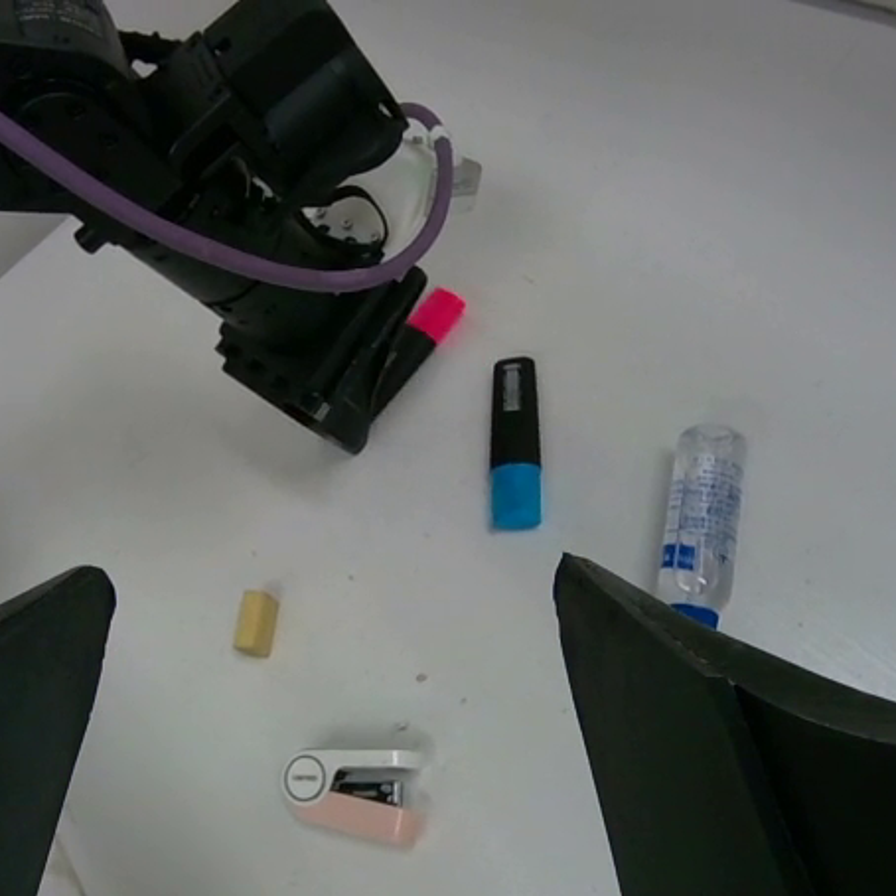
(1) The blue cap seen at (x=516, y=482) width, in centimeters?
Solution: Best guess: 2.6 centimeters.
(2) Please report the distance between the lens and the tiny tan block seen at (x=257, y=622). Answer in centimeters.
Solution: 41.9 centimeters, roughly.
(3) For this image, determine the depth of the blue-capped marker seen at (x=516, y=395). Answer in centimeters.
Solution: Depth: 43.5 centimeters.
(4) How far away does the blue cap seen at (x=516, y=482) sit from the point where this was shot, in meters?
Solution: 0.409 meters, roughly.
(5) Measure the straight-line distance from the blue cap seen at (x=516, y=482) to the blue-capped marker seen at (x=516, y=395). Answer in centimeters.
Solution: Close to 5.5 centimeters.
